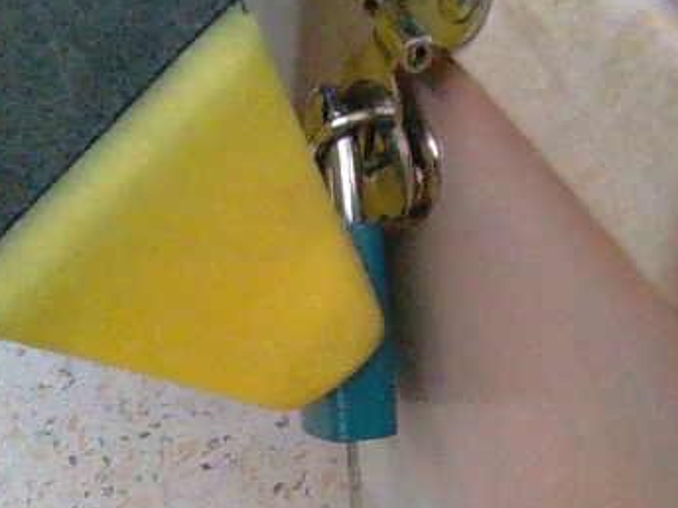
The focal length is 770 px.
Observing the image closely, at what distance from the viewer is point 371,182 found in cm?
9.2

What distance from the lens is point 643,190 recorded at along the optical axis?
58 mm

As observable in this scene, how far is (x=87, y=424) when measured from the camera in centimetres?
19.7

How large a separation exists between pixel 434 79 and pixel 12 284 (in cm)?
4.8

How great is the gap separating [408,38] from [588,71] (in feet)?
0.070

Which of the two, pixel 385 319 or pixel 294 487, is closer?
pixel 385 319

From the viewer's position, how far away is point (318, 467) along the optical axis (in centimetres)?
18.2

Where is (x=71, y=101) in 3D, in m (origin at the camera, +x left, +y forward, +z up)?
(0.021, 0.062, 0.012)

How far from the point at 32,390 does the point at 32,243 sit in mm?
159

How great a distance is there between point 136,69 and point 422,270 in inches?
1.70

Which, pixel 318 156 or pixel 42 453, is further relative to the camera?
pixel 42 453

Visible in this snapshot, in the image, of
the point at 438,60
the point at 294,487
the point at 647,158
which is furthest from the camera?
the point at 294,487

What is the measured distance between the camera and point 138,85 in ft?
0.207

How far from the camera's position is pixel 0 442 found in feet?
0.646

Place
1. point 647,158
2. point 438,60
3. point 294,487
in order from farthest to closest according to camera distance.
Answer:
point 294,487
point 438,60
point 647,158

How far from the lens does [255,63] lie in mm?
64

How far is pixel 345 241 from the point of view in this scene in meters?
0.078

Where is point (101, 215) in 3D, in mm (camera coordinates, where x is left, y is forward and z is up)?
(19, 63, 3)

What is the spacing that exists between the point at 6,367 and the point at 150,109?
0.173 m

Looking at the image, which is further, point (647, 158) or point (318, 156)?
point (318, 156)

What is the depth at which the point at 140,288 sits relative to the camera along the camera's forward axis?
0.068m

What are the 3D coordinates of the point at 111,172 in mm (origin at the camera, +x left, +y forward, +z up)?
(18, 63, 6)
